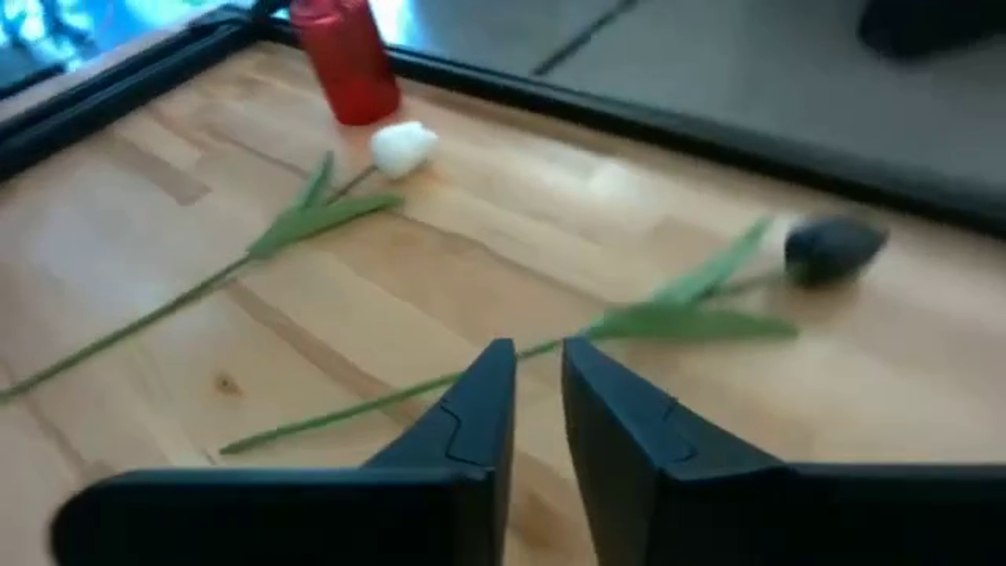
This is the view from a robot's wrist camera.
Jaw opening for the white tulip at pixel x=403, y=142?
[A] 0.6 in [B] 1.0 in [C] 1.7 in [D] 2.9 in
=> C
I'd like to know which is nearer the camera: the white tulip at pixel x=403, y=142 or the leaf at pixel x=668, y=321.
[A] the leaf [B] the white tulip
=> A
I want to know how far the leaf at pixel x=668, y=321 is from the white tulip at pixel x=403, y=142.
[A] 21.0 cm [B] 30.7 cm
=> A
